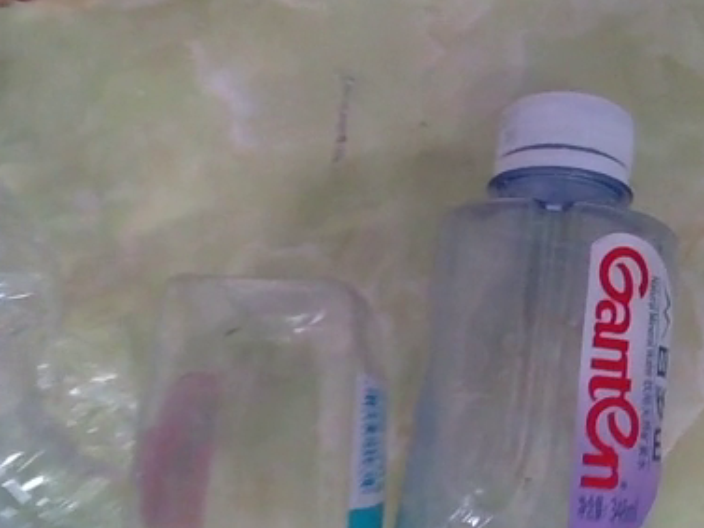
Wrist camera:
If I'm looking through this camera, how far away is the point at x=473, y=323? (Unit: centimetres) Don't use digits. fifteen centimetres
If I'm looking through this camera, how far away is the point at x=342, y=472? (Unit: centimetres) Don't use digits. fifteen centimetres
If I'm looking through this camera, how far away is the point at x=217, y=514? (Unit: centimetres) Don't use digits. fifteen centimetres
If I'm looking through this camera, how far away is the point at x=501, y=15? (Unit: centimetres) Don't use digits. twenty-one centimetres
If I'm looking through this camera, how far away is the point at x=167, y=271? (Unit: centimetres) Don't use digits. twenty-two centimetres
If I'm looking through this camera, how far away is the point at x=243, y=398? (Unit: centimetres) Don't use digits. fifteen centimetres
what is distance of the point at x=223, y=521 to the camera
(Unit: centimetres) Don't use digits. fourteen centimetres
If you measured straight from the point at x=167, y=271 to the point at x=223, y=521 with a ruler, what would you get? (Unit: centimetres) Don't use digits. ten centimetres
